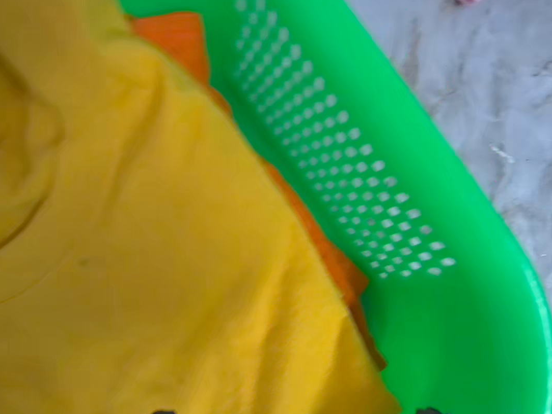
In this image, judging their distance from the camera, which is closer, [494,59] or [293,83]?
[293,83]

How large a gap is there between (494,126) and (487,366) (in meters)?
0.149

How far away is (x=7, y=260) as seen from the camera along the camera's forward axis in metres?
0.142

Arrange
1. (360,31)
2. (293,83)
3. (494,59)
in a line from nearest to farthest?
(360,31)
(293,83)
(494,59)

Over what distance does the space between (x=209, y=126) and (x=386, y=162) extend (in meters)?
0.073

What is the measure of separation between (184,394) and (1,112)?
0.127 m

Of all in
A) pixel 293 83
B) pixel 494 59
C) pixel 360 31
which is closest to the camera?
pixel 360 31

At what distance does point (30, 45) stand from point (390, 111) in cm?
12.8

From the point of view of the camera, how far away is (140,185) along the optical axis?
5.89 inches

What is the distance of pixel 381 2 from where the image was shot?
21.6cm

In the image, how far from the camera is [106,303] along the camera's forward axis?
14.8 centimetres

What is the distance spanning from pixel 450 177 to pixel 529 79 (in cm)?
15.8

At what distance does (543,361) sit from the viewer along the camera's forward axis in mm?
107

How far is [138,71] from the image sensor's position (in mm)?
142

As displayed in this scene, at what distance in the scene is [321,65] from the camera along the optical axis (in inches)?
4.91

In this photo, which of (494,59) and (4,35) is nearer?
(4,35)

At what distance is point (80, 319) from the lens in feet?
0.484

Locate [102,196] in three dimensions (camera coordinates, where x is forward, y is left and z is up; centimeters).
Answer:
(14.8, 7.0, 0.4)

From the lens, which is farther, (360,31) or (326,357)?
(326,357)

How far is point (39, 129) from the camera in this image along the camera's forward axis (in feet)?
0.466

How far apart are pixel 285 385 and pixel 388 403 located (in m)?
0.047

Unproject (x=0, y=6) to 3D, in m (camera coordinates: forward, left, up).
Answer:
(0.129, 0.093, 0.063)

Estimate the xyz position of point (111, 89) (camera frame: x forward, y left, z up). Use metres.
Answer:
(0.142, 0.062, 0.042)
